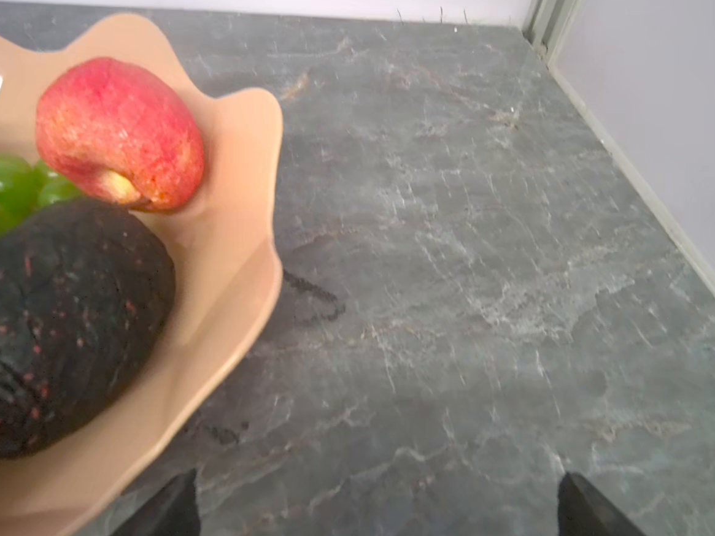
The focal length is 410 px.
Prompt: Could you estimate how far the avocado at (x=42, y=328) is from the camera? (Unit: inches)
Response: I'd say 4.6 in.

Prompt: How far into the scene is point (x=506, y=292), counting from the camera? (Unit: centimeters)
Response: 21.5 cm from the camera.

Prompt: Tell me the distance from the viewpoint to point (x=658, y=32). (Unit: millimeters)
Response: Depth: 314 mm.

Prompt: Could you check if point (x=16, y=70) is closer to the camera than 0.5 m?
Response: yes

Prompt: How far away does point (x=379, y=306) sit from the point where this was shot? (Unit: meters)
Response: Maybe 0.204 m.

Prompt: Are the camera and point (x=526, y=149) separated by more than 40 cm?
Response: no

